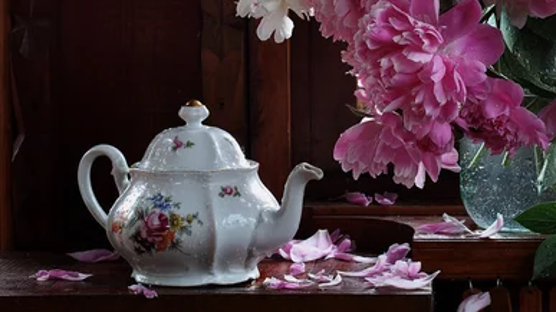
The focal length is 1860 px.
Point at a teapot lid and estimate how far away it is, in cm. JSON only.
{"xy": [193, 145], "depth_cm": 193.6}
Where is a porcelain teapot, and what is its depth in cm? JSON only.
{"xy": [193, 207], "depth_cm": 189.5}
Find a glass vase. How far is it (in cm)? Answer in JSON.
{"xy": [527, 177], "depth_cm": 185.9}
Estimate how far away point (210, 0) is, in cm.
210.6
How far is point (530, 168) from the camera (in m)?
1.85
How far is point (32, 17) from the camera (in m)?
2.12
